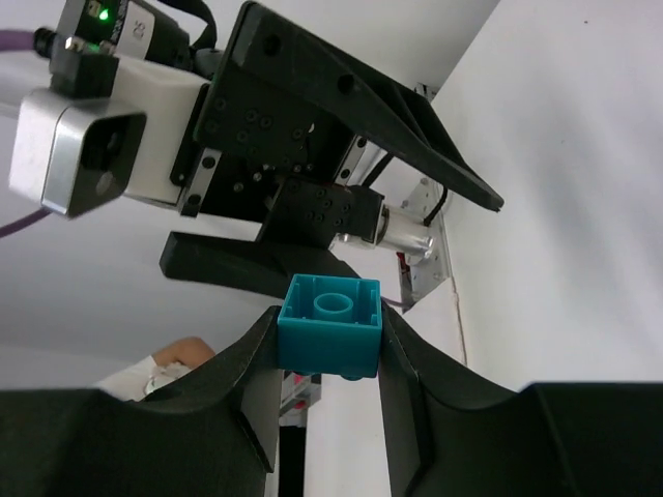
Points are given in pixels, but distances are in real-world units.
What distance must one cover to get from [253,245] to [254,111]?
66mm

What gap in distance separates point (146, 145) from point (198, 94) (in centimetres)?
3.2

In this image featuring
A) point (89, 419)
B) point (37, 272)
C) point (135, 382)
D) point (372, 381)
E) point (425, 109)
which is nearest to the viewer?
point (89, 419)

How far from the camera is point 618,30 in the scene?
38.4 cm

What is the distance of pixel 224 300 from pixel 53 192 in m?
1.386

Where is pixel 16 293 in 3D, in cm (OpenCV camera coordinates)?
(-119.7, 14.8, 149.3)

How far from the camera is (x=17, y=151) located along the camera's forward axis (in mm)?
141

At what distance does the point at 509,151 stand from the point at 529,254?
14.4 cm

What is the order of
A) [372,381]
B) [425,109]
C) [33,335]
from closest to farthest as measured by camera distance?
1. [425,109]
2. [372,381]
3. [33,335]

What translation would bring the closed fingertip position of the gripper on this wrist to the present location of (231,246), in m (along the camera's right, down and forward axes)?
(-0.049, -0.025, 0.049)

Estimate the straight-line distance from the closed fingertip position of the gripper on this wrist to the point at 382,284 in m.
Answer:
0.608

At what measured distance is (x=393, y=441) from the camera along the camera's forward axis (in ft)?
0.341

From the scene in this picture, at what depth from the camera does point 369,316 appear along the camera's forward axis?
0.457 feet

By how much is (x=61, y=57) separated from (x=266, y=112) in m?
0.076

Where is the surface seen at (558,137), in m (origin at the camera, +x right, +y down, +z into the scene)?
(0.232, -0.123, 0.427)

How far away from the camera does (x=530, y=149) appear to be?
46.4 centimetres

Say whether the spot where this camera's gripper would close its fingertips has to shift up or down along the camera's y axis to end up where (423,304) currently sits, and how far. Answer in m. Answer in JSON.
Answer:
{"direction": "down", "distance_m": 0.054}

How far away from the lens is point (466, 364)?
19.18 inches

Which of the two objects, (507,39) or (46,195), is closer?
(46,195)

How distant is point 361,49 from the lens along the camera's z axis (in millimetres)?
760

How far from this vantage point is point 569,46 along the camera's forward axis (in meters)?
0.441

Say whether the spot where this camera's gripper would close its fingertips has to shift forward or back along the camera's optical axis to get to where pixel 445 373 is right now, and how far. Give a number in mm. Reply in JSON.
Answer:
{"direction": "back", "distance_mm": 66}

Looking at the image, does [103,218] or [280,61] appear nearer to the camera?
[280,61]

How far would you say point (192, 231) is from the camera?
1.151 metres

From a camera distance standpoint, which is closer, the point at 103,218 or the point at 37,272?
the point at 103,218

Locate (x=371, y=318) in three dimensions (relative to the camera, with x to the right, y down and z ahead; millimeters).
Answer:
(10, 21, 130)

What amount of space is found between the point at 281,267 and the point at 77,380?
2.118 metres
